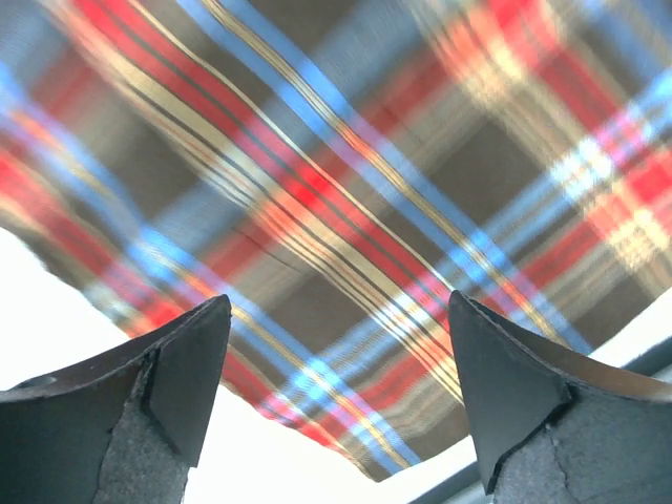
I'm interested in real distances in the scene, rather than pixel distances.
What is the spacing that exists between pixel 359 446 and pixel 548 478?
0.628 ft

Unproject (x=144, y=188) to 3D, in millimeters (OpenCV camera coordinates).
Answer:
(-100, -33, 207)

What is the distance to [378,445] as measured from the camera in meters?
0.250

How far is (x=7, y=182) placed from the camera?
0.688 feet

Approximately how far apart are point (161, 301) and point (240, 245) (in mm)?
59

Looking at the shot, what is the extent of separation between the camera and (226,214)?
0.689 ft

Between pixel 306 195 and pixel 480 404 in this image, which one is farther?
pixel 306 195

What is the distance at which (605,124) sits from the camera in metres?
0.187

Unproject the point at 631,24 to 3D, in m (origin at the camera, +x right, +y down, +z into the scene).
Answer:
(0.123, -0.097, 0.173)

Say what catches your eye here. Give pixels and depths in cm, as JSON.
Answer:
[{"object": "plaid", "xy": [347, 158], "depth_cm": 19.8}]

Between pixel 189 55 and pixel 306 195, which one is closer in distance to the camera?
pixel 189 55

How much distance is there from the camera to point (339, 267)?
21.8 cm

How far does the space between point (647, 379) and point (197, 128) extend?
18.9 cm

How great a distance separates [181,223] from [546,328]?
7.97 inches

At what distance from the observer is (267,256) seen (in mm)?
218

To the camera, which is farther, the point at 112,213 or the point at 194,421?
the point at 112,213

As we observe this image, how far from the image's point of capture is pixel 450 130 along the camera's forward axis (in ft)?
0.628

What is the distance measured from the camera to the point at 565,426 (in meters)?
0.072
